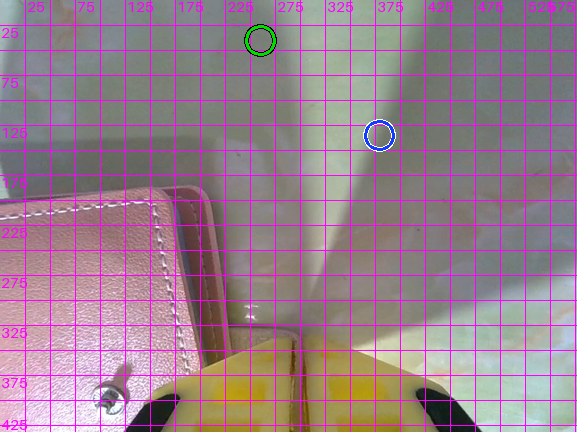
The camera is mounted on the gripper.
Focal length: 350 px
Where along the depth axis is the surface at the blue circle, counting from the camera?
About 7.9 cm.
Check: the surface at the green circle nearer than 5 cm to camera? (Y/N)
N.
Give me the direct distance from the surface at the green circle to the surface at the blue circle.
About 3.4 cm.
